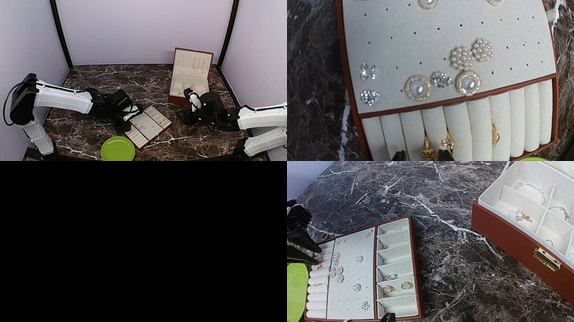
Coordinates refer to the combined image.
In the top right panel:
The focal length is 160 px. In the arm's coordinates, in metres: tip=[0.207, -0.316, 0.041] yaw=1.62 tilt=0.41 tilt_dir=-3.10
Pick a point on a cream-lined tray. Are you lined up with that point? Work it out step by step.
Cream-lined tray: at (413, 37)
Going straight down, the gripper lands at: (422, 152)
Offset right in the picture ≈ -0.003 m
Offset up in the picture ≈ 0.073 m
Picture right, in the arm's axes = (cos(yaw), sin(yaw)) = (cos(1.62), sin(1.62)) = (-0.049, 0.999)
Picture up, in the arm's axes = (-sin(yaw), cos(yaw)) = (-0.999, -0.049)
Move = offset right × picture right + offset up × picture up = -0.003 × (-0.049, 0.999) + 0.073 × (-0.999, -0.049) = (-0.073, -0.007) m
Target = tip + move = (0.207, -0.316) + (-0.073, -0.007) = (0.134, -0.323) m
Distance to move = √((-0.073)² + (-0.007)²) = 0.073 m
Lined up (within 0.02 m)? 0.073 ≥ 0.02, so no
